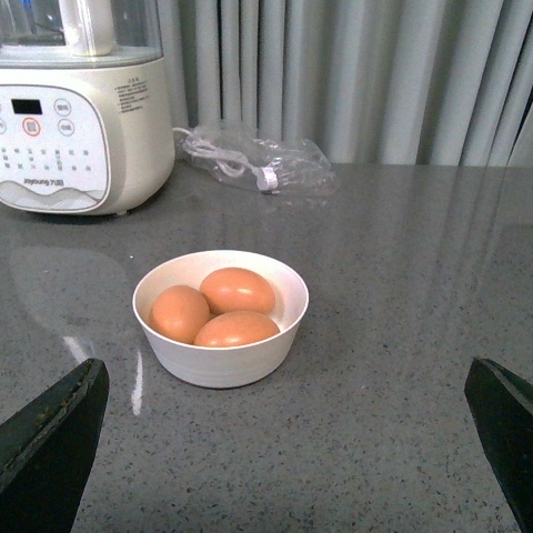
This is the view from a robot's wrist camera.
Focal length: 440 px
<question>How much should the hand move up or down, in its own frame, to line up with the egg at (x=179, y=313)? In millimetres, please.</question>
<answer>The TCP, moving up or down in gripper coordinates to center on the egg at (x=179, y=313), needs to go 101 millimeters down.</answer>
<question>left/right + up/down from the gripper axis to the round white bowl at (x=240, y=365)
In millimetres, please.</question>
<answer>The gripper should go 10 millimeters to the left and 115 millimeters down.</answer>
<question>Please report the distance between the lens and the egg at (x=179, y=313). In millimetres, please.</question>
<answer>Its depth is about 294 millimeters.</answer>
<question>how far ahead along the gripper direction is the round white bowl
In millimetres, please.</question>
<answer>130 millimeters ahead.</answer>
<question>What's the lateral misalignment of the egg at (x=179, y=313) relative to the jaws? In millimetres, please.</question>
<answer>I'd say 51 millimeters to the left.</answer>
